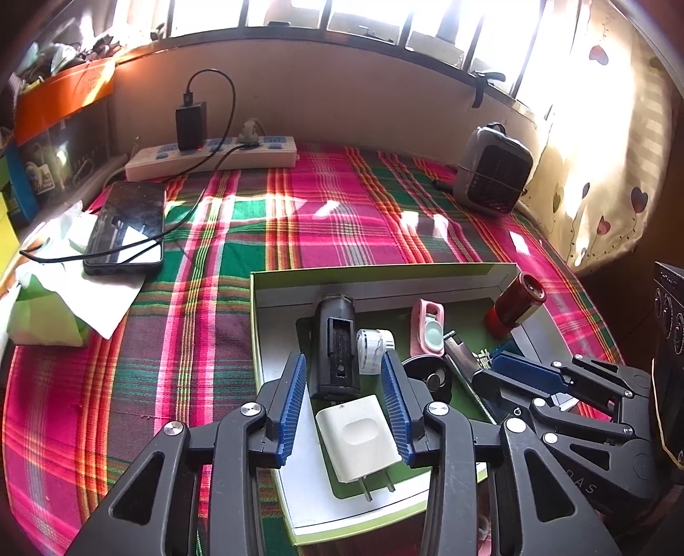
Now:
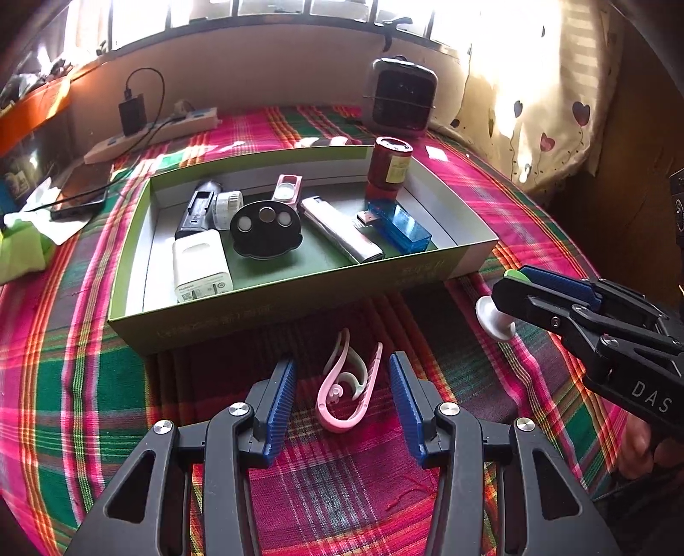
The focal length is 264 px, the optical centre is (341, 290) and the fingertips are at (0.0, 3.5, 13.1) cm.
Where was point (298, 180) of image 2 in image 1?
[439, 311]
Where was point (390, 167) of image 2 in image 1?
[524, 313]
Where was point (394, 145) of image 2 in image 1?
[536, 292]
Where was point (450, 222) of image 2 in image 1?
[546, 354]
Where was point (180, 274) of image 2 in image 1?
[346, 464]
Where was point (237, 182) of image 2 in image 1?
[361, 292]
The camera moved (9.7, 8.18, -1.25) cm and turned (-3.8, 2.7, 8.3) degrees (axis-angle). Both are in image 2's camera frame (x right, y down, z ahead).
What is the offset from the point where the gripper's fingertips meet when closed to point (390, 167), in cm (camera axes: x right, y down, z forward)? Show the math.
In image 1: (524, 313)
Lens distortion: too large to triangulate
Estimated depth ≈ 19.0 cm
Right of the camera ≈ 3.9 cm
Down from the camera ≈ -9.7 cm
Offset = (right, down, depth) - fingertips = (3.9, -9.7, 19.0) - (0.0, 3.5, 13.1) = (3.9, -13.2, 5.9) cm
Between the fingers? no
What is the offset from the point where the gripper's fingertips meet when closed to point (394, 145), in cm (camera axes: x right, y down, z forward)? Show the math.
In image 1: (536, 292)
Lens distortion: too large to triangulate
Estimated depth ≈ 18.4 cm
Right of the camera ≈ 4.3 cm
Down from the camera ≈ -11.5 cm
Offset = (right, down, depth) - fingertips = (4.3, -11.5, 18.4) - (0.0, 3.5, 13.1) = (4.3, -15.0, 5.3) cm
Between the fingers? no
